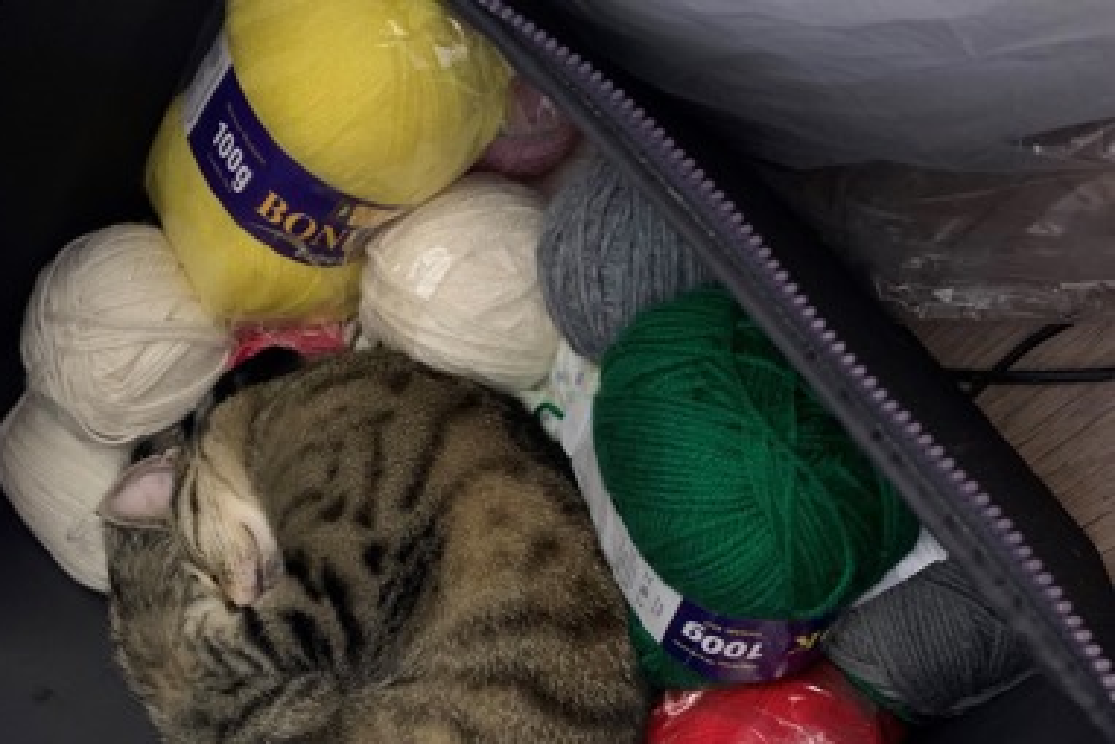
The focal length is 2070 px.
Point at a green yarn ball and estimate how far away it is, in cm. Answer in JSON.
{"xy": [737, 474], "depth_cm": 58.7}
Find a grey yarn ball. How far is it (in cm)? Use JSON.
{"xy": [929, 646], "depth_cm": 60.1}
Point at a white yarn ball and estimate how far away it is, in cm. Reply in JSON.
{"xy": [121, 334], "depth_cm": 70.4}
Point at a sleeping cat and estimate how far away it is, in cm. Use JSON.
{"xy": [377, 631], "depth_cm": 70.9}
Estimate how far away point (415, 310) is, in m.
0.676
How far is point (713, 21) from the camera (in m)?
0.567
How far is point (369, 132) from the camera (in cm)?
63.2
